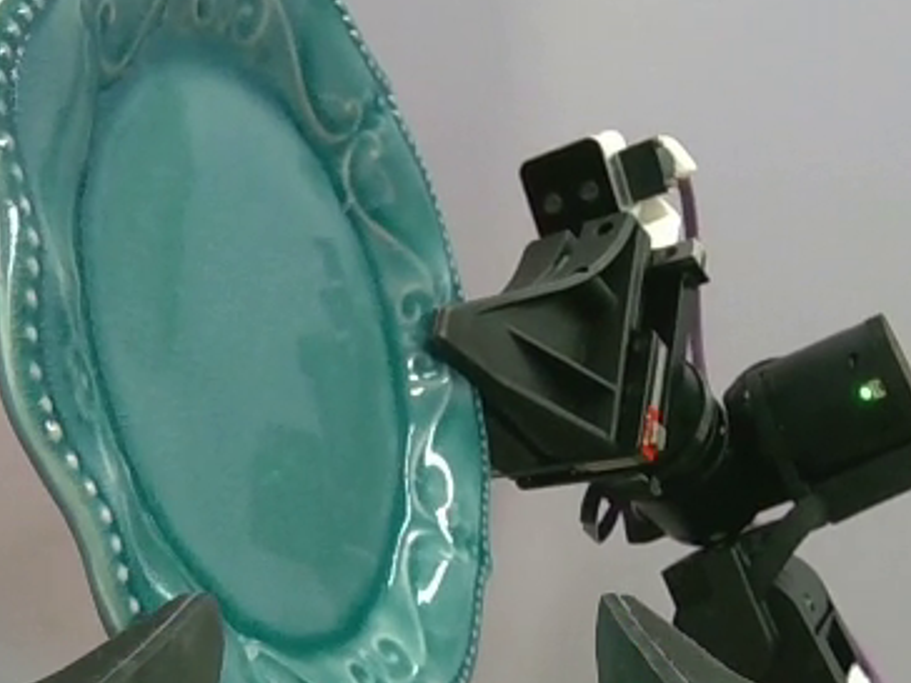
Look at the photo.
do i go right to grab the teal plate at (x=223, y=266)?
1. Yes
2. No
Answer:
2.
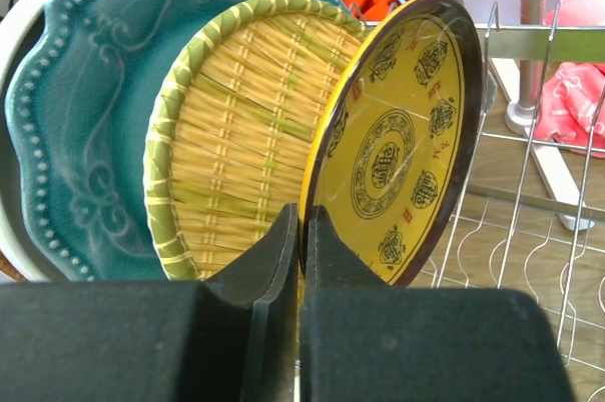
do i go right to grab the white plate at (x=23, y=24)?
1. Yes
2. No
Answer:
2.
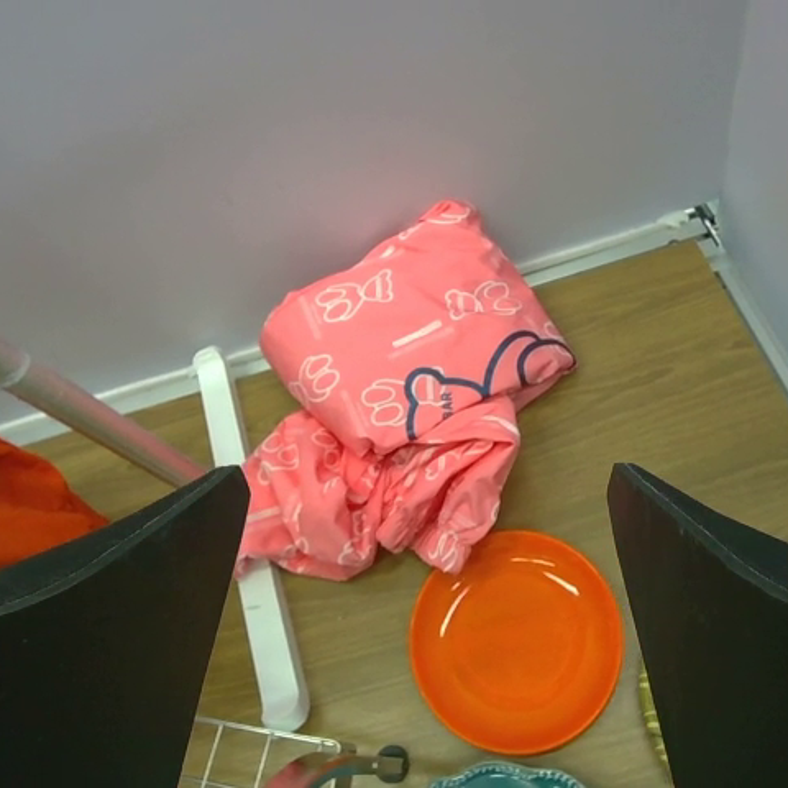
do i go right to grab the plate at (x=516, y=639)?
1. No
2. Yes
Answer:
2.
